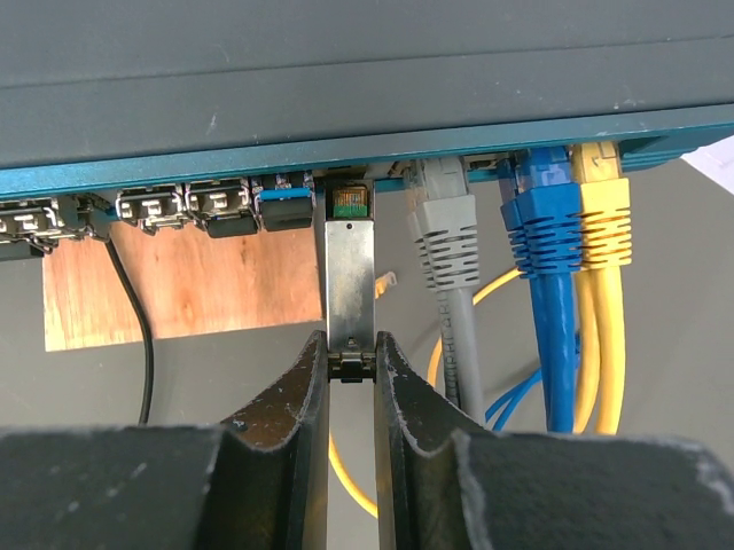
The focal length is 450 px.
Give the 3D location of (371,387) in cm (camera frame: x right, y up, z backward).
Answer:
(0.4, -9.2, -37.8)

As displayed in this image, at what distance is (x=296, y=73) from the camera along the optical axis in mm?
93

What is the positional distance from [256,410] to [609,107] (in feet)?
0.331

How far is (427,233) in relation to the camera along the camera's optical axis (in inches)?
4.33

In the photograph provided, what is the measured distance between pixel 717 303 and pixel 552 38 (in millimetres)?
424

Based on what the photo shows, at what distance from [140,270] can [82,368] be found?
0.092 meters

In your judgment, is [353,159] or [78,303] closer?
[353,159]

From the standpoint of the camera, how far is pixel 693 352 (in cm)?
40.1

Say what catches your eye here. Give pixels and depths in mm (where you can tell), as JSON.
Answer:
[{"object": "port", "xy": [350, 201], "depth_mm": 125}, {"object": "silver stick", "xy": [350, 288], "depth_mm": 128}, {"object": "grey cable", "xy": [450, 246]}]

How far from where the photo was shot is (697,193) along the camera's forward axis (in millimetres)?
420

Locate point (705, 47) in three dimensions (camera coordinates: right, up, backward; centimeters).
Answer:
(8.0, 5.5, -10.5)

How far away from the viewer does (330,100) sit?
0.094m

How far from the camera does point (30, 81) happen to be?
87 millimetres

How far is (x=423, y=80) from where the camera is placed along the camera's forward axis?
9.7cm

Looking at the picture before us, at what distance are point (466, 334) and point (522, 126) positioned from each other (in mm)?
51

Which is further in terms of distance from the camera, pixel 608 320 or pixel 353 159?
pixel 608 320

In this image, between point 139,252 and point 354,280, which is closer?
point 354,280

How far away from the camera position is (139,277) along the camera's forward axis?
1.198 feet
